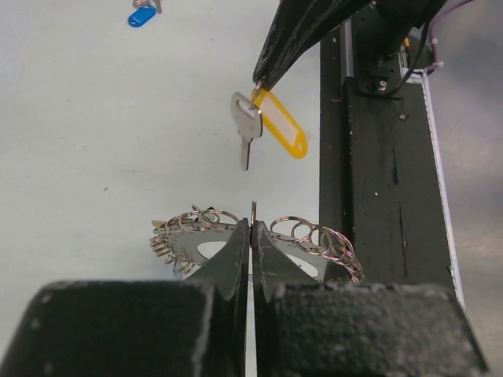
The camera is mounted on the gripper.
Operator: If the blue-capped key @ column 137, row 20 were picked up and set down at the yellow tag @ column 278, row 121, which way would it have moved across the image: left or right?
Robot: right
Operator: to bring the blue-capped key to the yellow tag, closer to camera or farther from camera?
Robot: closer
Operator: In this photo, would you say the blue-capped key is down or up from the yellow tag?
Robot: up
